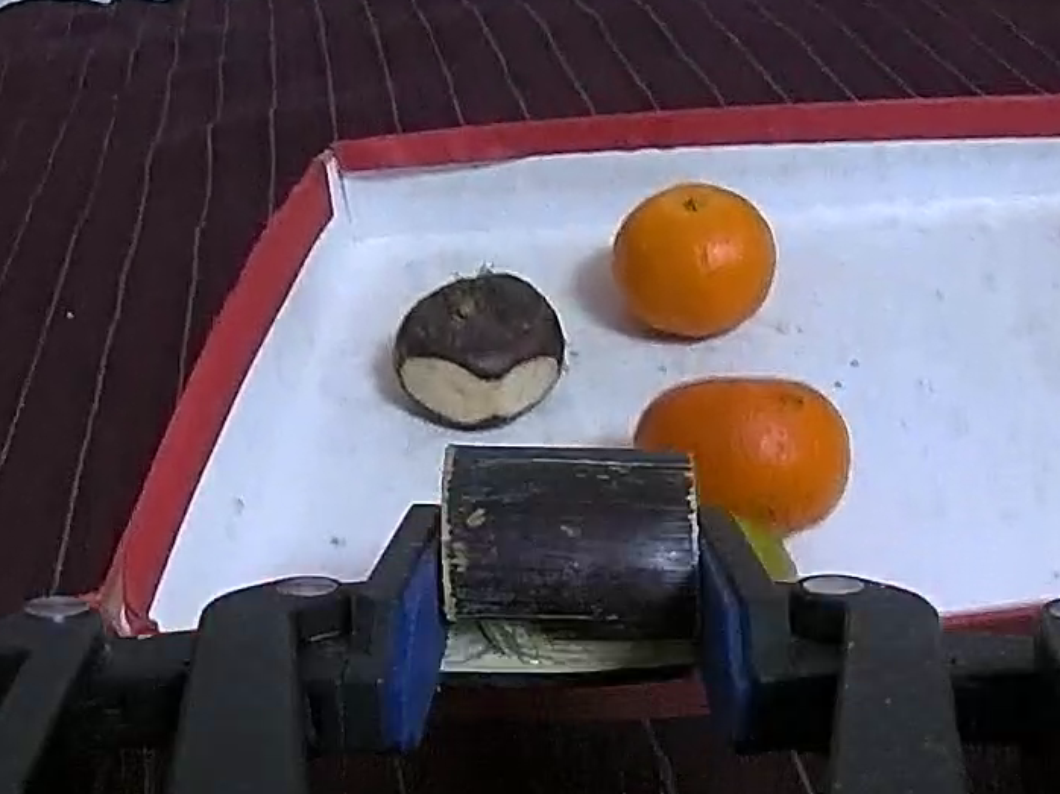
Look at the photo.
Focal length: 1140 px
Q1. If a cord tied at the lens exactly reached the dark sugarcane segment, would it be too short for the mandarin located at <747, 466>?
A1. Yes.

Q2. If I exchange the positions of the mandarin located at <747, 466> and the dark sugarcane segment, which way does the dark sugarcane segment travel in this photo, left or right?
A2. Right.

Q3. If the lens is focused on the dark sugarcane segment, should I tell the photographer to turn the focus nearer or farther to sharpen the mandarin located at <747, 466>?
A3. Farther.

Q4. Would a person facing the camera need to reach to their right to get the red-rimmed tray located at <216, 375>?
A4. Yes.

Q5. Of the right or left border of the picture, which does the red-rimmed tray located at <216, 375> sit nearer to?
A5. Left.

Q6. From the camera's angle, does the mandarin located at <747, 466> head right if it's pushed away from the dark sugarcane segment?
A6. Yes.

